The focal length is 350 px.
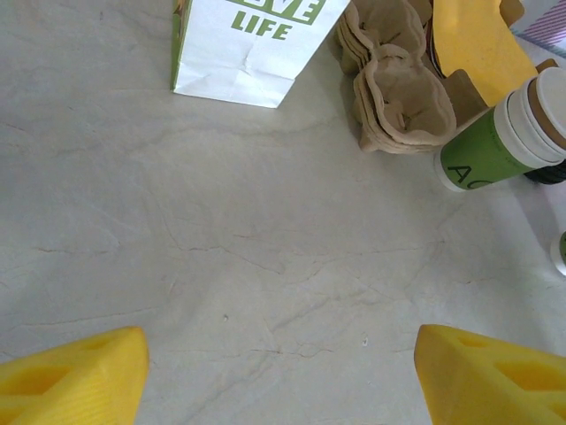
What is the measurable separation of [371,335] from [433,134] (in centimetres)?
22.1

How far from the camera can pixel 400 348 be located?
339 millimetres

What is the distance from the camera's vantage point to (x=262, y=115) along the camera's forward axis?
0.365 m

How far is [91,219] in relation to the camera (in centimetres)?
27.5

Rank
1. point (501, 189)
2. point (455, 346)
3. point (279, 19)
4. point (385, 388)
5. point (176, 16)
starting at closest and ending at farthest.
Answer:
1. point (455, 346)
2. point (279, 19)
3. point (385, 388)
4. point (176, 16)
5. point (501, 189)

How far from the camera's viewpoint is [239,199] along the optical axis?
326 millimetres

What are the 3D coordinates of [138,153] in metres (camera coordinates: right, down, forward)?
(-0.123, -0.053, 0.305)

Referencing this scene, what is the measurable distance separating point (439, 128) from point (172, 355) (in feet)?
1.126

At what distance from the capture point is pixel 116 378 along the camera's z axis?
77 millimetres

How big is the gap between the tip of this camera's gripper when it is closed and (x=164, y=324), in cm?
20.6

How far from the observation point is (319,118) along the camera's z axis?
0.393 m

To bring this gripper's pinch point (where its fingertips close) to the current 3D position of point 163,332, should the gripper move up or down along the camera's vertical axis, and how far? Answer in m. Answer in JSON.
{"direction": "down", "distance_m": 0.057}

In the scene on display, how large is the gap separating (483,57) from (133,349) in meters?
0.578

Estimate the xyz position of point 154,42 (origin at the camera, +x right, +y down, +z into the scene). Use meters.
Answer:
(-0.124, -0.172, 0.346)

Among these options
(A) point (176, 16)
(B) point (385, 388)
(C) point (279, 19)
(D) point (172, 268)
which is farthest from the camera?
(A) point (176, 16)

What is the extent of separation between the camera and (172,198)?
0.304 m

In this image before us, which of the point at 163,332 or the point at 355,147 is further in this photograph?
the point at 355,147

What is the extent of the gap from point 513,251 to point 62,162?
1.679 ft

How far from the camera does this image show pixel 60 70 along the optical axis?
0.302 meters

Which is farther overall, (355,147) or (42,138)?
(355,147)

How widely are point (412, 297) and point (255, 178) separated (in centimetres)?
20.6

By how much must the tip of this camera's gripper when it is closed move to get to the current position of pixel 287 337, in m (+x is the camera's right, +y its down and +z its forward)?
(0.008, 0.073, 0.210)

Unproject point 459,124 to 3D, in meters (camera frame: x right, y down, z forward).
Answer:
(0.238, -0.117, 0.453)

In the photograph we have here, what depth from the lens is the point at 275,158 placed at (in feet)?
1.165

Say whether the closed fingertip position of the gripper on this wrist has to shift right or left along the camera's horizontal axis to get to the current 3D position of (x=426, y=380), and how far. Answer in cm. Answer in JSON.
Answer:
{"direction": "right", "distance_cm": 3.8}

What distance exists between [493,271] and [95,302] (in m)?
0.428
